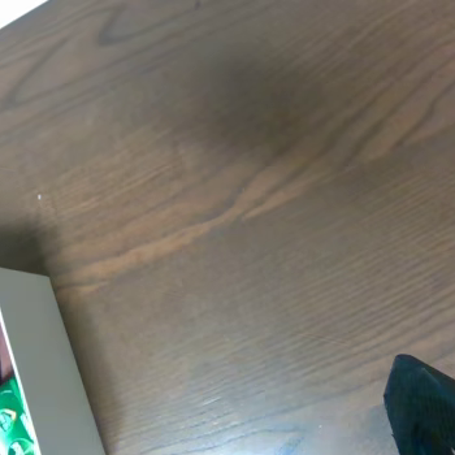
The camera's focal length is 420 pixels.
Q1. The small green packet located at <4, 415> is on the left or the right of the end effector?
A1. left

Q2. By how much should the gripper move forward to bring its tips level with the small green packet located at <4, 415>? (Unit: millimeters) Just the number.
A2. 196

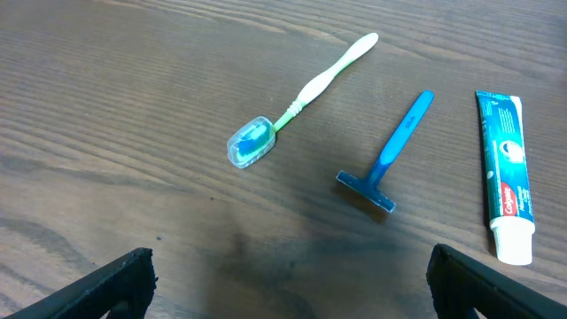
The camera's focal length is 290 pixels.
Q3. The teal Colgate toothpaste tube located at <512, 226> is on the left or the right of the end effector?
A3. right

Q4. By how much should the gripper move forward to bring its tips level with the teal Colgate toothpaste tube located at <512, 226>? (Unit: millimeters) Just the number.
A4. 65

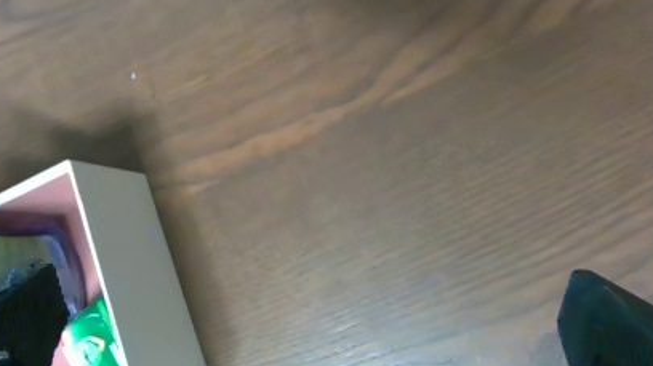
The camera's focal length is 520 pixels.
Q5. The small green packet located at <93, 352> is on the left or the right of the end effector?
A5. left

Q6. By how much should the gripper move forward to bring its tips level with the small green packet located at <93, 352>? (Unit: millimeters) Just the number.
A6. 192

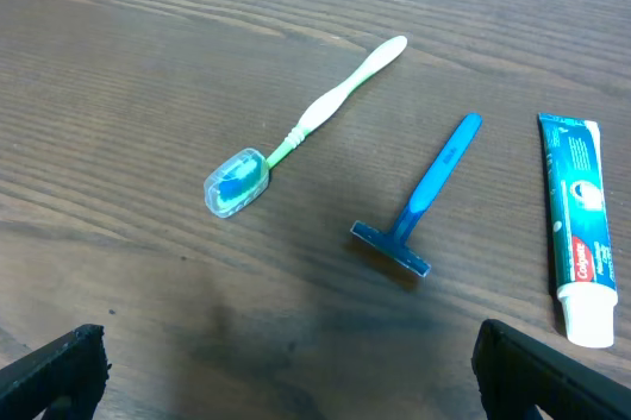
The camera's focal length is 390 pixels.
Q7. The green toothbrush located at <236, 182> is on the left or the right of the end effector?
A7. left

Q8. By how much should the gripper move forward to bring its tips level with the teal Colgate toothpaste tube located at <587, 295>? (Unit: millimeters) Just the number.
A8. 65

